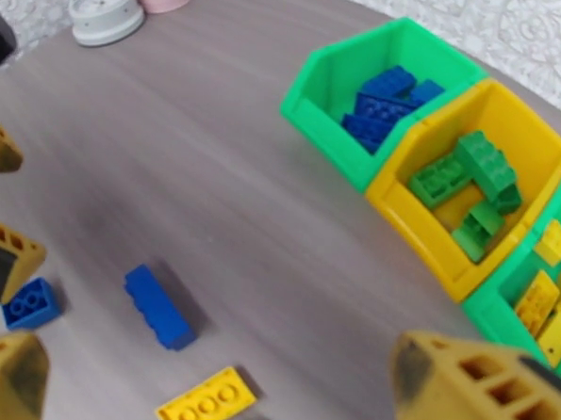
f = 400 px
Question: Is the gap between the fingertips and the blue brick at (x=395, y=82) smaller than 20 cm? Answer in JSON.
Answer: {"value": false}

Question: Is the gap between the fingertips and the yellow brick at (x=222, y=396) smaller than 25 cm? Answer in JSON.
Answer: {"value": true}

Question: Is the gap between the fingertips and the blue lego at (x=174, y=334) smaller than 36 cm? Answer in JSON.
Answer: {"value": true}

